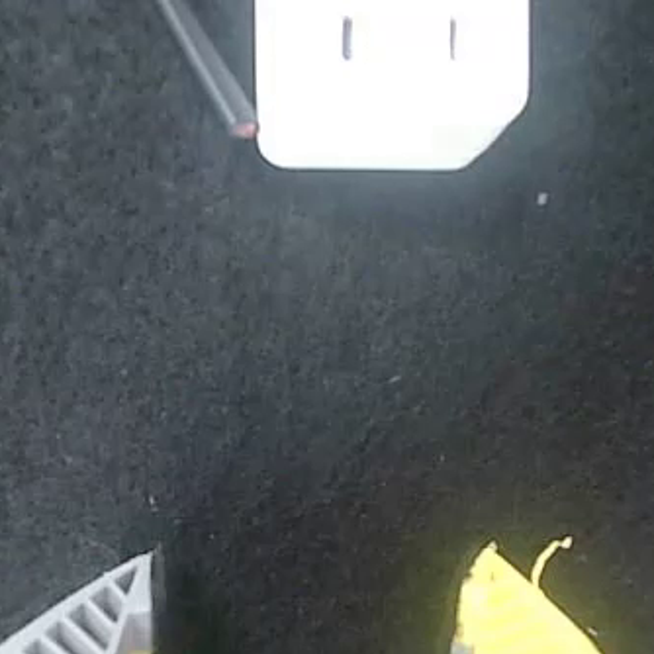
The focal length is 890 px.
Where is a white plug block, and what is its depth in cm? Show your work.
Pixel: (365, 83)
Edges: (257, 85), (527, 85)
Size in pixels = 527 - 257 = 270 px
True size: about 3.1 cm
Distance from the camera = focal length * true size / size in pixels = 890 * 3.1 / 270 = 10.2 cm
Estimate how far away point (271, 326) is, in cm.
12.5
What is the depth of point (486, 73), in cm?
10.1
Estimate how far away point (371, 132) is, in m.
0.107
